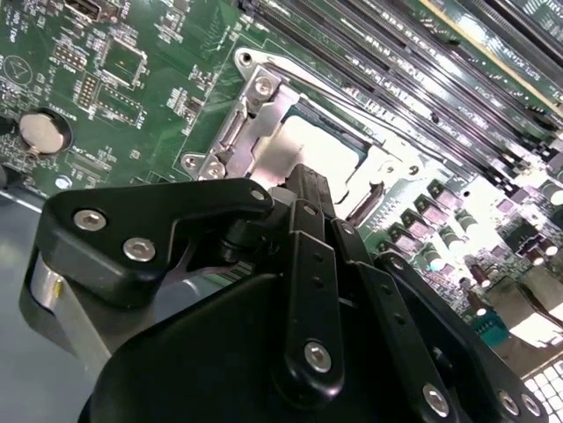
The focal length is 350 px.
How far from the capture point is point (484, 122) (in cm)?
15.5

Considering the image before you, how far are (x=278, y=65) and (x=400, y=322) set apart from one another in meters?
0.11

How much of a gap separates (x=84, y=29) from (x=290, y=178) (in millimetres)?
107

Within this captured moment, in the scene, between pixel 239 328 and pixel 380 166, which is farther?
pixel 380 166

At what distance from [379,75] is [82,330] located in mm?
139

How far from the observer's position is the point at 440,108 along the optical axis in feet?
0.50

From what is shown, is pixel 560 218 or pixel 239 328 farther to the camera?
pixel 560 218

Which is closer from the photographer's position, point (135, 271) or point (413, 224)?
point (135, 271)

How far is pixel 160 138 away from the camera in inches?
6.59

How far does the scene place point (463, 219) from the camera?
18.2cm

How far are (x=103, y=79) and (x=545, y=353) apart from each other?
26.1 centimetres

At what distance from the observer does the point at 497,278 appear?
0.20 meters

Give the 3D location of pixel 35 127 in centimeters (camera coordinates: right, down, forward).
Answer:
(-11.4, -3.8, 16.1)

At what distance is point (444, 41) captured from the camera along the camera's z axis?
14.0cm

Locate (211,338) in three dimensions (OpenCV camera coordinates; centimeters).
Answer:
(-1.3, 2.4, 6.5)

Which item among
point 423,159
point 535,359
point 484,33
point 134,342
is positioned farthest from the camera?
point 535,359

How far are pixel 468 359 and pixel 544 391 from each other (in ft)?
0.46

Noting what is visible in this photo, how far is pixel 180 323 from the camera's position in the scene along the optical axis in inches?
2.57

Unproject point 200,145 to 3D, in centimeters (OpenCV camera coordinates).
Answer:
(-3.8, -3.1, 16.8)

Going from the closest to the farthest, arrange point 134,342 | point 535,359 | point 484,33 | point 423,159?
point 134,342
point 484,33
point 423,159
point 535,359

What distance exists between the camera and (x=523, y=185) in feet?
0.51

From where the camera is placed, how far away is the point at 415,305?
10.4 cm

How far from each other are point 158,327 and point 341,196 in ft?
0.40
